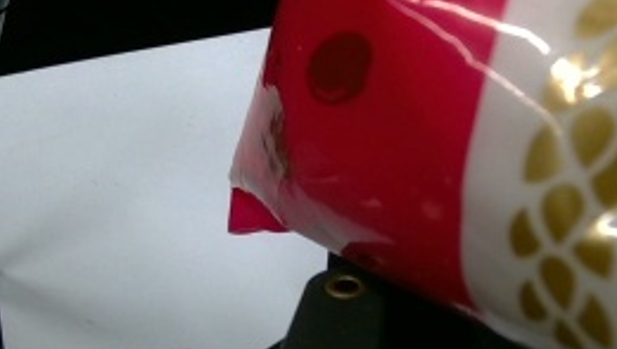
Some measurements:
Estimate how far from the lens the point at x=283, y=112 is.

3.0 inches.

From the camera, how far is the point at x=41, y=169?

11.4 inches.

distance camera the point at x=359, y=81

2.5 inches.

Which is nearest the camera out of the point at x=271, y=286 and the point at x=312, y=62?

The point at x=312, y=62.

